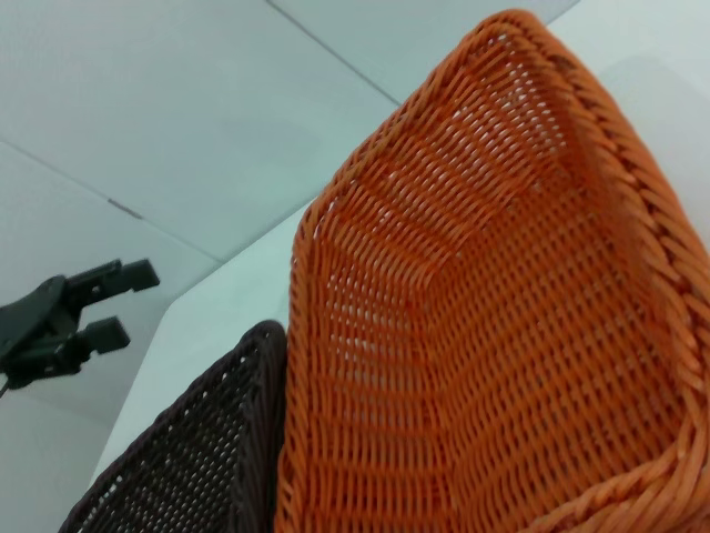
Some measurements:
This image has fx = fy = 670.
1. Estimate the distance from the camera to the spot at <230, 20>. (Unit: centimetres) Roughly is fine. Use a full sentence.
The camera's distance to the spot at <230, 20> comes out to 56 centimeters.
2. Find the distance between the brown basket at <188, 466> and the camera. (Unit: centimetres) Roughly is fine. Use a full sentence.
In camera coordinates, the brown basket at <188, 466> has a depth of 49 centimeters.
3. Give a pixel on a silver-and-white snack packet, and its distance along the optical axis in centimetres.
I can't answer that: there isn't a silver-and-white snack packet in the photo.
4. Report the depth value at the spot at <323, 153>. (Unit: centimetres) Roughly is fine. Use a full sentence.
In camera coordinates, the spot at <323, 153> has a depth of 68 centimeters.
